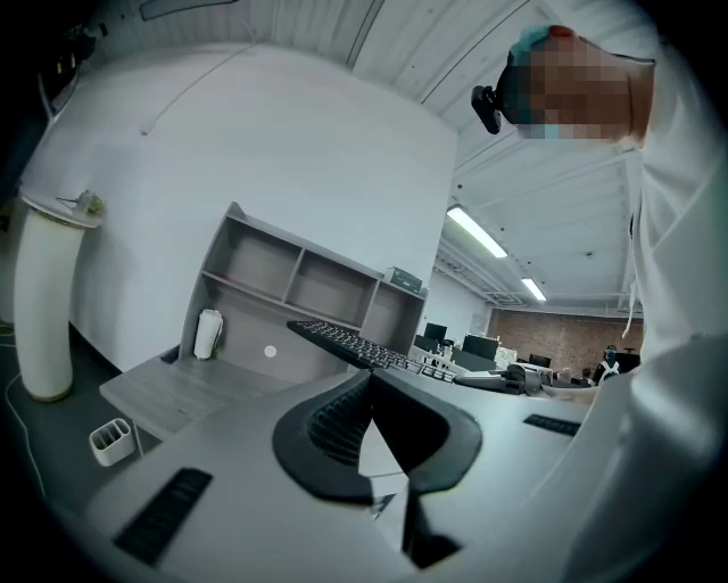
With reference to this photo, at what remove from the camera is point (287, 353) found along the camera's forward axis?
0.69 meters

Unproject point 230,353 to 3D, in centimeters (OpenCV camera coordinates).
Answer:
(-58.9, 27.6, 60.9)

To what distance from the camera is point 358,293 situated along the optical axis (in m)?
0.81

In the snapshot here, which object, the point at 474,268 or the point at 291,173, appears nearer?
the point at 291,173

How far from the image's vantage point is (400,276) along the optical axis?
2.469 ft

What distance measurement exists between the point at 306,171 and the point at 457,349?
3.09 m

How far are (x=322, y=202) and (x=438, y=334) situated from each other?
350.5cm

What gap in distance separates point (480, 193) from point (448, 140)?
108.0cm

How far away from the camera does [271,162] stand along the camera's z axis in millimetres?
649

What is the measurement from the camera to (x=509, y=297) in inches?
155.65

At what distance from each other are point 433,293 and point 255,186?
3994 millimetres

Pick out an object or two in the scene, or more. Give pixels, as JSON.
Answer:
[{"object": "keyboard", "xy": [354, 342]}]

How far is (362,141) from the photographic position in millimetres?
804

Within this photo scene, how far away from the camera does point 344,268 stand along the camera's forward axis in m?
0.71

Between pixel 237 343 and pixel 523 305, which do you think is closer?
pixel 237 343

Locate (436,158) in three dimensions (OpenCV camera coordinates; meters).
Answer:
(0.495, -0.924, 0.986)

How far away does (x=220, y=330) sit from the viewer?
0.57 metres

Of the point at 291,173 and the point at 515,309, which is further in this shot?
the point at 515,309
